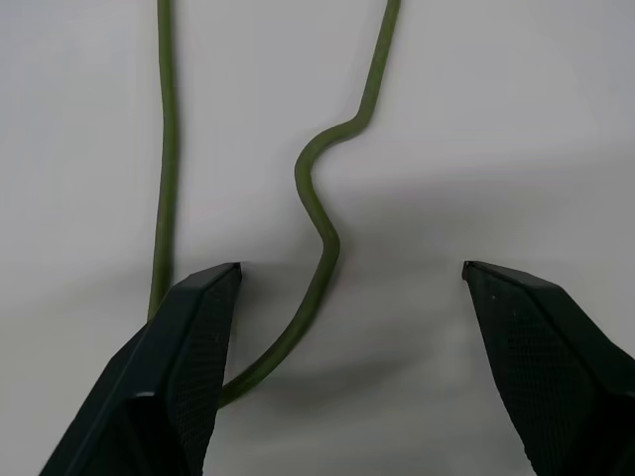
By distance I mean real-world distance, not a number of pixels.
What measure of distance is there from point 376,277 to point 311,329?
0.022 meters

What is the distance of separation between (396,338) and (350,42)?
3.35 inches

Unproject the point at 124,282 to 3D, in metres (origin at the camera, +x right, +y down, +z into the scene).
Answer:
(-0.051, 0.012, 0.105)

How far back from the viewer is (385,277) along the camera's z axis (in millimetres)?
105

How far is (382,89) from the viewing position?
0.368 ft

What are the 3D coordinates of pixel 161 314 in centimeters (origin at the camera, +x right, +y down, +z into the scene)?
(-2.7, 1.4, 6.9)

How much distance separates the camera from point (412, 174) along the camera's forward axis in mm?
108

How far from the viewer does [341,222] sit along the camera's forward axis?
0.347ft

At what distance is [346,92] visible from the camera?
0.370ft

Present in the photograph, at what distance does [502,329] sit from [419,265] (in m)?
0.029

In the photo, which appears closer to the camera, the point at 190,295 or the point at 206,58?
the point at 190,295

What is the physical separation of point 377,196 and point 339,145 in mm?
18

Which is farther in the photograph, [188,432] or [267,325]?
[267,325]

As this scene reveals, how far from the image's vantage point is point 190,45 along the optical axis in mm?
114

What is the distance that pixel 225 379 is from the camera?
9.9 cm

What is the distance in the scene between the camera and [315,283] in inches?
4.03

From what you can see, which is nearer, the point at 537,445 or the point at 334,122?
the point at 537,445

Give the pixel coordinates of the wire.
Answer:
(317,212)
